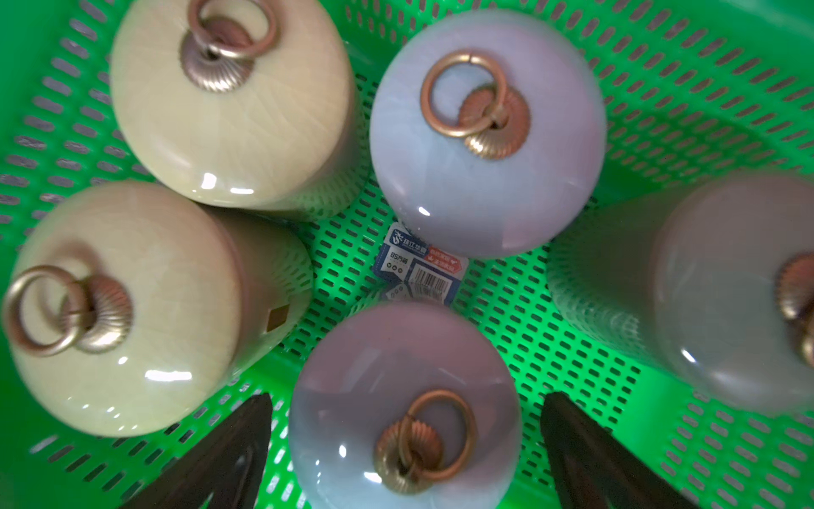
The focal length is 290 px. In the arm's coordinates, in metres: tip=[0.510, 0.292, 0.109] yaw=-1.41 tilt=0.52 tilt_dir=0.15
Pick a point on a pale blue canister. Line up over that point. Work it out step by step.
Pale blue canister: pixel (375, 352)
Spot straight below the gripper: (403, 412)
Error right in the image ≈ -0.009 m
Error up in the image ≈ 0.020 m
Image right, in the arm's axes = (cos(yaw), sin(yaw)) = (cos(-1.41), sin(-1.41)) = (0.160, -0.987)
Image up, in the arm's axes = (-sin(yaw), cos(yaw)) = (0.987, 0.160)
Move = error right · image right + error up · image up = -0.009 · (0.160, -0.987) + 0.020 · (0.987, 0.160) = (0.018, 0.012) m
Target = tip + move = (0.510, 0.292) + (0.018, 0.012) = (0.528, 0.304) m
Distance to move = √(0.018² + 0.012²) = 0.022 m
Lined up already (within 0.02 m)? 0.022 ≥ 0.02, so no
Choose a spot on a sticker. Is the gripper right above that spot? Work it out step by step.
Sticker: pixel (417, 264)
Spot straight below the gripper: (403, 412)
Error right in the image ≈ 0.010 m
Error up in the image ≈ 0.047 m
Image right, in the arm's axes = (cos(yaw), sin(yaw)) = (cos(-1.41), sin(-1.41)) = (0.160, -0.987)
Image up, in the arm's axes = (-sin(yaw), cos(yaw)) = (0.987, 0.160)
Move = error right · image right + error up · image up = 0.010 · (0.160, -0.987) + 0.047 · (0.987, 0.160) = (0.048, -0.002) m
Target = tip + move = (0.510, 0.292) + (0.048, -0.002) = (0.558, 0.290) m
Distance to move = √(0.048² + (-0.002)²) = 0.048 m
Lined up (within 0.02 m)? 0.048 ≥ 0.02, so no
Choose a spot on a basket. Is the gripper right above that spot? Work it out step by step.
Basket: pixel (573, 352)
Spot straight below the gripper: (403, 412)
Error right in the image ≈ 0.110 m
Error up in the image ≈ -0.006 m, after correcting for the viewing angle (in raw pixels, the point is above the landing spot)
Image right, in the arm's axes = (cos(yaw), sin(yaw)) = (cos(-1.41), sin(-1.41)) = (0.160, -0.987)
Image up, in the arm's axes = (-sin(yaw), cos(yaw)) = (0.987, 0.160)
Move = error right · image right + error up · image up = 0.110 · (0.160, -0.987) + (-0.006) · (0.987, 0.160) = (0.012, -0.110) m
Target = tip + move = (0.510, 0.292) + (0.012, -0.110) = (0.522, 0.182) m
Distance to move = √(0.012² + (-0.110)²) = 0.111 m
Lined up (within 0.02 m)? 0.111 ≥ 0.02, so no
